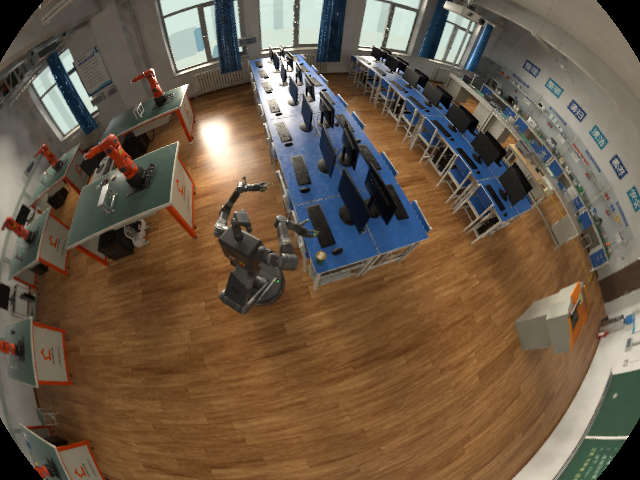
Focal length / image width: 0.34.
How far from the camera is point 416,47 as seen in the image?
4344 millimetres

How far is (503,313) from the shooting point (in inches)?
95.36

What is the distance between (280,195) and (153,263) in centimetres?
205.6

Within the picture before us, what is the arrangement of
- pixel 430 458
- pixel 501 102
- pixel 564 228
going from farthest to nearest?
pixel 501 102 > pixel 564 228 > pixel 430 458

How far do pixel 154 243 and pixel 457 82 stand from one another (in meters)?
7.924

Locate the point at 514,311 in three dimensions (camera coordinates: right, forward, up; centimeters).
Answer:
(312.4, 243.5, -114.8)

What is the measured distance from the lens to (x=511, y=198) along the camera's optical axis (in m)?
2.237

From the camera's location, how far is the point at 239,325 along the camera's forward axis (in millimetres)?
2224

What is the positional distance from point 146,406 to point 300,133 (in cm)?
404.9

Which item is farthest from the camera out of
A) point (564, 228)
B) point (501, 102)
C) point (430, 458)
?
point (501, 102)

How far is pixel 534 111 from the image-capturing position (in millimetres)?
3930

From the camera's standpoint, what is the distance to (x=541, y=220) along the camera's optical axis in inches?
132.21

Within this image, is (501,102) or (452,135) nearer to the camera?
(452,135)

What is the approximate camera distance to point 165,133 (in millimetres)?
3578

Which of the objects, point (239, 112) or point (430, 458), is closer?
point (430, 458)

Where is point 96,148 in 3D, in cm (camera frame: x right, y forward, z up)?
(-223.9, 124.8, 91.6)

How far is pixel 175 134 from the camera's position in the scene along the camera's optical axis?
11.652ft

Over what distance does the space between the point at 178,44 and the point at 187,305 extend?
11.078 m

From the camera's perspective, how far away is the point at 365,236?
1.955m

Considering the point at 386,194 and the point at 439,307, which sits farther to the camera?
the point at 439,307

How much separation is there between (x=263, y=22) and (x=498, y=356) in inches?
635.15

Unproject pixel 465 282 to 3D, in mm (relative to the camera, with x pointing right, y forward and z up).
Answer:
(2057, 2612, -601)

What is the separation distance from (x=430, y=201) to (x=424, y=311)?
1.727 metres
